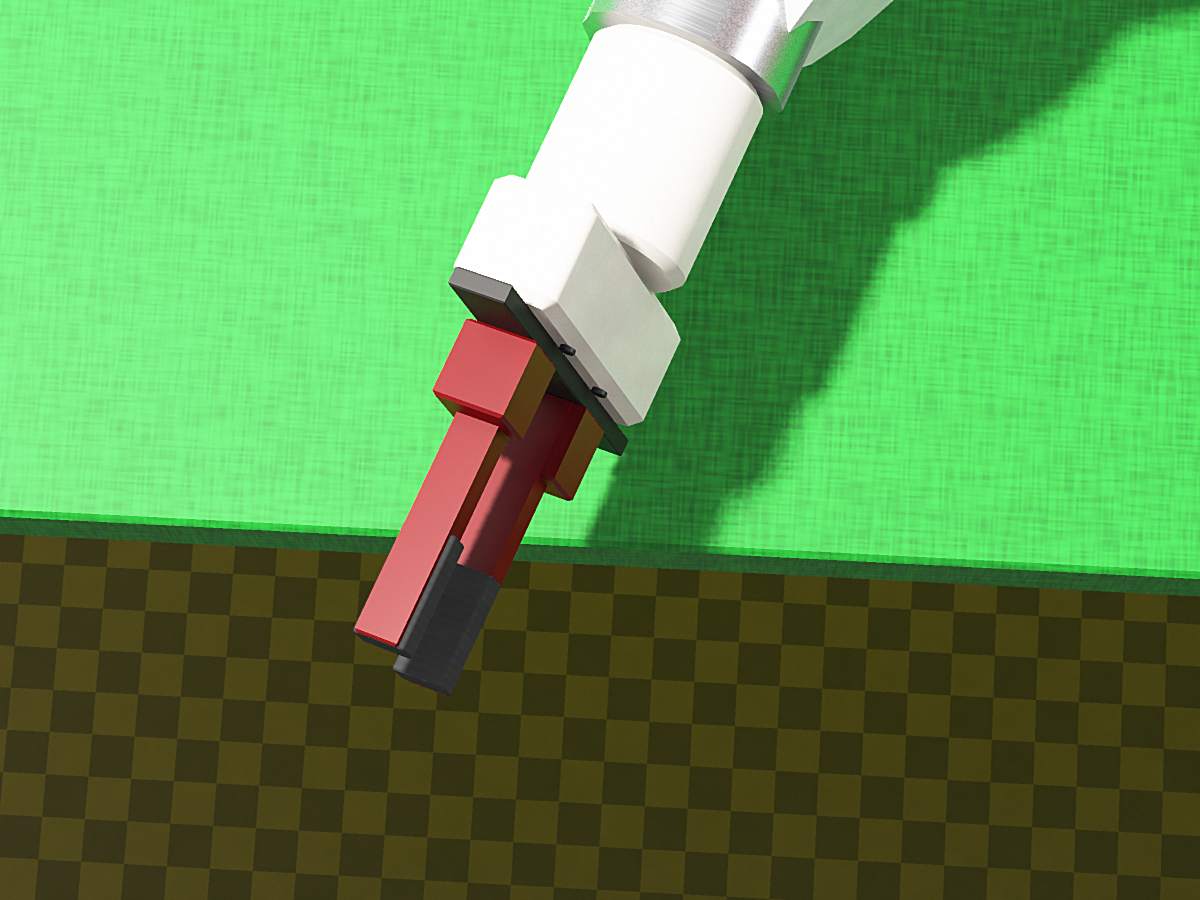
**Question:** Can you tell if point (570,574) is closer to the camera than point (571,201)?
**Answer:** no

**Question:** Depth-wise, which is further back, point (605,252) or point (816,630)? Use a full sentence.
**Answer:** Between point (816,630) and point (605,252), the one that lies farther from the camera is point (816,630).

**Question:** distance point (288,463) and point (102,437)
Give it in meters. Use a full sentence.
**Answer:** Measured in 3D, the distance from point (288,463) to point (102,437) is 0.06 m.

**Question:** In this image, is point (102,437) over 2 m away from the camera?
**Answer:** no

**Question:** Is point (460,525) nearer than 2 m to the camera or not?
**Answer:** yes

